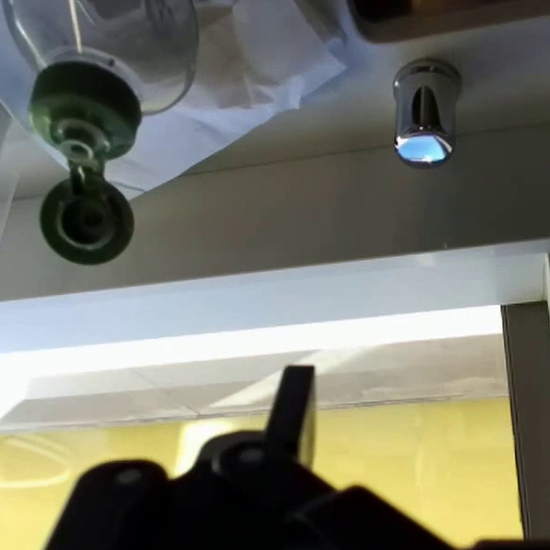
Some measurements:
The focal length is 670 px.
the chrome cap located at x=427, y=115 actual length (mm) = 71
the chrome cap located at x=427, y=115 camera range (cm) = 44
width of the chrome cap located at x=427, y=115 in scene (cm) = 4
